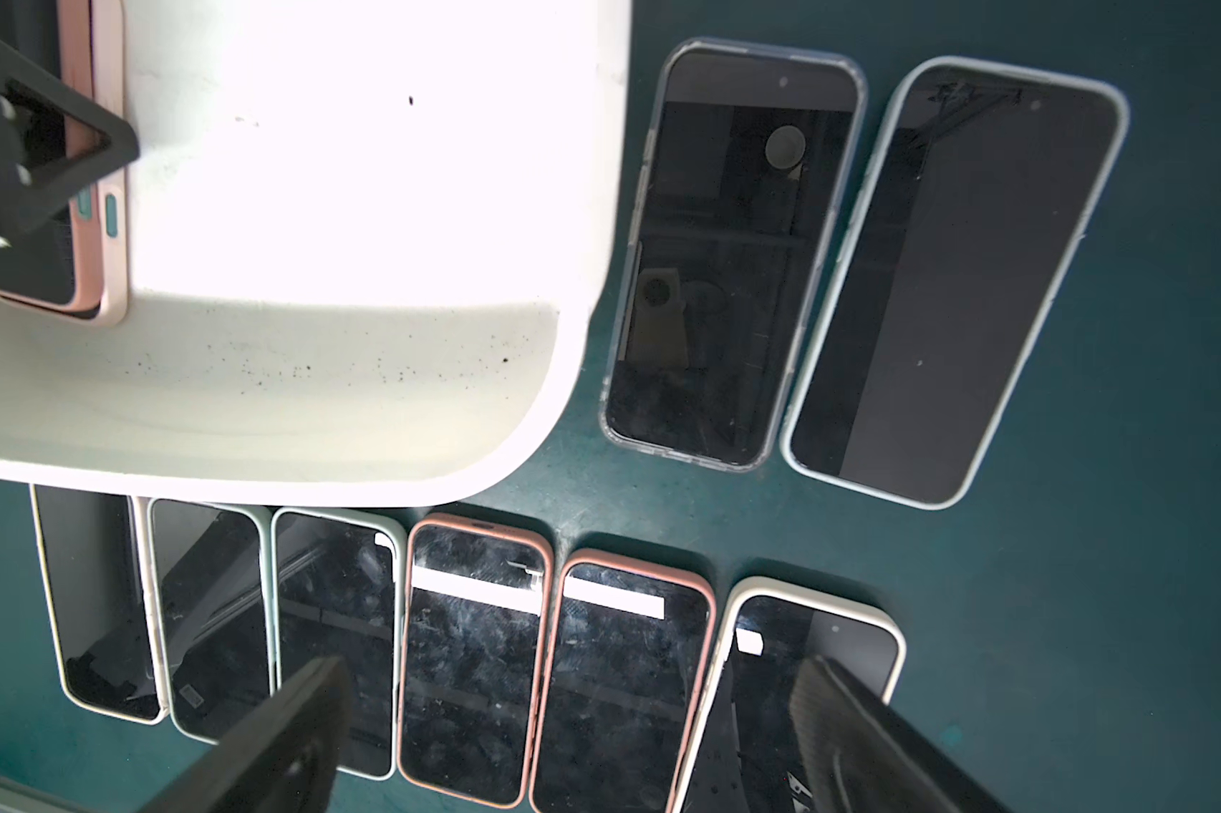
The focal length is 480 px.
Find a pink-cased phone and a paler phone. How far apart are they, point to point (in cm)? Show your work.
Pink-cased phone: pixel (586, 556), depth ≈ 23.4 cm
Paler phone: pixel (634, 612), depth ≈ 23.5 cm
Offset across the image ≈ 3.5 cm
Depth offset = 23.5 - 23.4 = 0.1 cm
Straight-line distance = √(offset across the image² + depth offset²) = √(3.5² + 0.1²) = 3.5 cm
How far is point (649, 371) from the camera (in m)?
0.214
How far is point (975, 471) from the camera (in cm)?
20.1
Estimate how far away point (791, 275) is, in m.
0.197
